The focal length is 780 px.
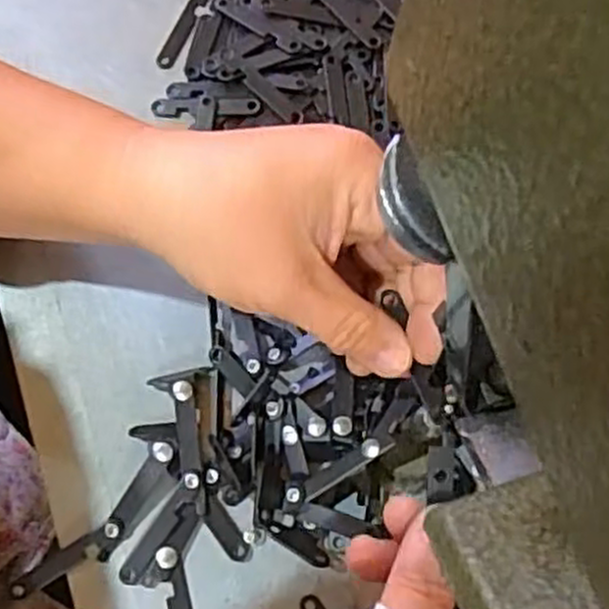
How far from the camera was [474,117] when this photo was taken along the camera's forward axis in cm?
9.1

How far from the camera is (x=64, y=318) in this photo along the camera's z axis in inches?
13.51

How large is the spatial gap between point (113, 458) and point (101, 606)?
0.059m

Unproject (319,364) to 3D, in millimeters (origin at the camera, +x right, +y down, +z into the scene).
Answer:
(6, 26, 342)

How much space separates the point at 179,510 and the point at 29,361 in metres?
0.093

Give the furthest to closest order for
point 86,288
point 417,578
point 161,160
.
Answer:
point 86,288
point 161,160
point 417,578

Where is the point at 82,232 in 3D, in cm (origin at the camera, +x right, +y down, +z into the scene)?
(-8.2, -2.6, 28.7)

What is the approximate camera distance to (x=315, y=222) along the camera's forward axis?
0.833ft

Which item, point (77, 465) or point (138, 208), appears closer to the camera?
point (138, 208)

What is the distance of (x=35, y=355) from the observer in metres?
0.338

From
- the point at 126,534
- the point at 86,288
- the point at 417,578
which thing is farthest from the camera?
the point at 86,288

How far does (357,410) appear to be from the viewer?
0.335 m

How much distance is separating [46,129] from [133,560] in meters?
0.171

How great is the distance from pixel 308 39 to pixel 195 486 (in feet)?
0.712

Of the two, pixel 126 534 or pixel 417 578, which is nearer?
pixel 417 578

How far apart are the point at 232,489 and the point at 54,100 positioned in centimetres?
16.8

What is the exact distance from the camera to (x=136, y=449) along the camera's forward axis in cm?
32.6

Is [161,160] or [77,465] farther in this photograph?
[77,465]

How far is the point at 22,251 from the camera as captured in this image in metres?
0.345

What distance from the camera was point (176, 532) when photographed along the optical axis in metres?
0.317

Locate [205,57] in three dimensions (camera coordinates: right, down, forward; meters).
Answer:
(-0.048, -0.120, 0.379)

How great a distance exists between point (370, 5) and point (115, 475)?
25.3cm

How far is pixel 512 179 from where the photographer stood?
86mm
